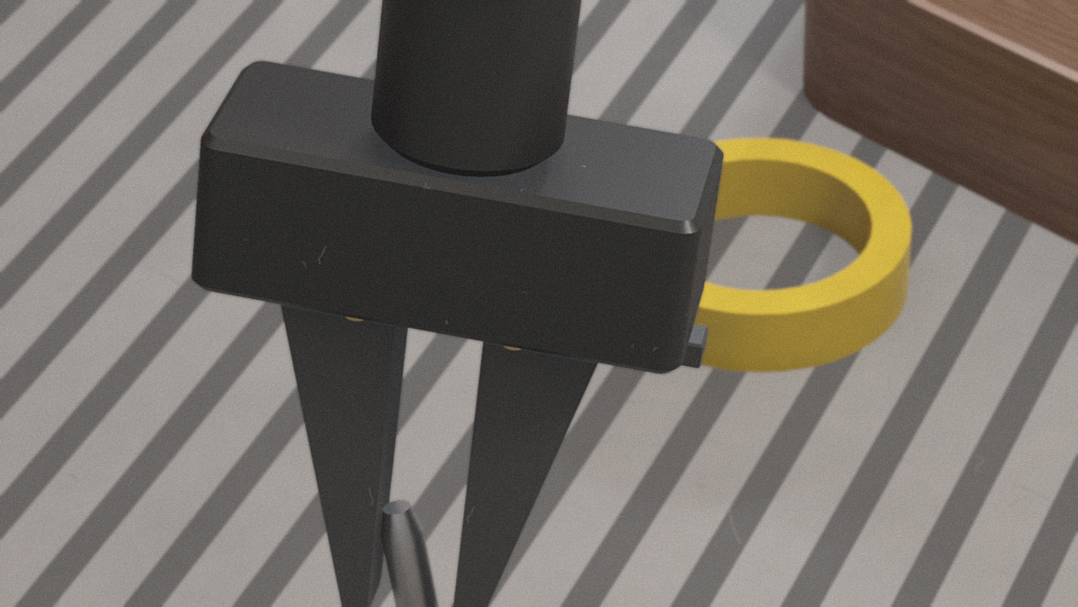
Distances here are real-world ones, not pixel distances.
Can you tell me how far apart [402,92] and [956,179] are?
0.553m

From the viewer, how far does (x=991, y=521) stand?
3.602 feet

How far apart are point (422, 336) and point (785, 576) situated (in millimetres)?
169

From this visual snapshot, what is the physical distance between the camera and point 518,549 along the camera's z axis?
109.3cm

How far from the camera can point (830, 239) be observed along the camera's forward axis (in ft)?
4.001

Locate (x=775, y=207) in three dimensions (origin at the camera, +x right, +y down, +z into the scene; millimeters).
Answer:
(82, -33, 1229)

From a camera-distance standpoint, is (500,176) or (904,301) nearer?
(500,176)

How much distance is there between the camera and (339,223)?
2.392 ft

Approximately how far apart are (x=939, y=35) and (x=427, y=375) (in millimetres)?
216

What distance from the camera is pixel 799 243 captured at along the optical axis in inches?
47.97

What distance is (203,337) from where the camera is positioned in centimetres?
118.3

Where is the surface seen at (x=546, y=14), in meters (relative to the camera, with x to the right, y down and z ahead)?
(0.001, -0.058, 0.708)

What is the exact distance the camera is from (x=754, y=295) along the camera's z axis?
1.155m

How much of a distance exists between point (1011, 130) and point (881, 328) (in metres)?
0.092

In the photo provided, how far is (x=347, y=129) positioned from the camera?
73.7cm

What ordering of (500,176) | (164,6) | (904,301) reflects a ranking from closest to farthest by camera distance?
(500,176), (904,301), (164,6)

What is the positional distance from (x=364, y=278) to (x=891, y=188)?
0.494 metres

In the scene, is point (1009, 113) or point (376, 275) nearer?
point (376, 275)

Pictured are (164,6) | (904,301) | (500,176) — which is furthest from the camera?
(164,6)

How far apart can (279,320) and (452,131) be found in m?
0.480

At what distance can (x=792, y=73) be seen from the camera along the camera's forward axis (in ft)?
4.277

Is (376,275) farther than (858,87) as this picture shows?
No

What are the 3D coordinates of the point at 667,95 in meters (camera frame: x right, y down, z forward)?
(0.047, -0.076, 1.294)
